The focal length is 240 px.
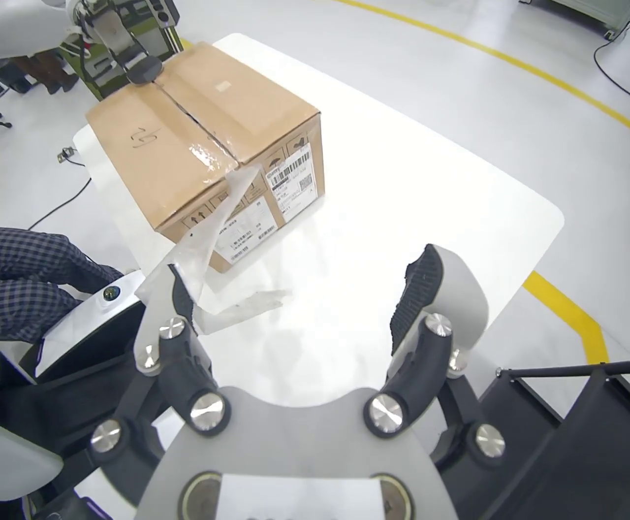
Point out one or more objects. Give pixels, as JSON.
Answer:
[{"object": "peeled tape strip", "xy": [216, 227]}]

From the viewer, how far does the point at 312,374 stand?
12.66 inches

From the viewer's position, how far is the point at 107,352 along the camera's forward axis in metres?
0.687

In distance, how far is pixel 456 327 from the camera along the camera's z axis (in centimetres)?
7.8

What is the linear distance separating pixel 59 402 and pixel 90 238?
0.931 metres

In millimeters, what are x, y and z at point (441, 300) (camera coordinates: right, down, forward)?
(48, 17, 79)

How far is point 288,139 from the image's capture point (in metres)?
0.294

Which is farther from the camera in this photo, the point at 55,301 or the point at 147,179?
the point at 55,301

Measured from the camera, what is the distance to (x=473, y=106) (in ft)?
4.386

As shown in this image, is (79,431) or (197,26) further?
(197,26)

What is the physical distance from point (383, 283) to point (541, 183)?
1.355 meters

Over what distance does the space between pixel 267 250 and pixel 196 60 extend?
0.328 m

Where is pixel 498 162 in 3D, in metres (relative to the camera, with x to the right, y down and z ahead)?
(1.033, -0.467, 1.148)

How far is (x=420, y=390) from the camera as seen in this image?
60 millimetres

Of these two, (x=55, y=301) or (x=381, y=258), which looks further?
(x=55, y=301)

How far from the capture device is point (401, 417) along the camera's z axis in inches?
2.12

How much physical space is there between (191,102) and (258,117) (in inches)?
4.41

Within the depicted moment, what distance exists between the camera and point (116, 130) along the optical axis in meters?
0.324
